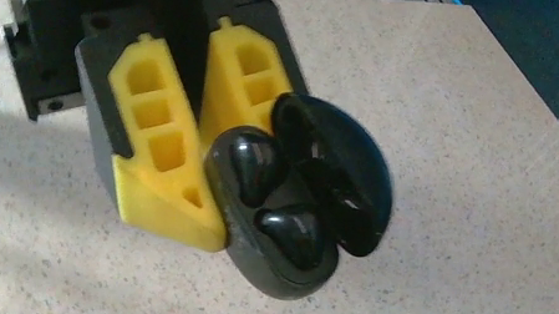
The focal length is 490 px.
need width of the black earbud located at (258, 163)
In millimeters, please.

14 mm

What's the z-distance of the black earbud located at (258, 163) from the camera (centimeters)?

12.7 cm

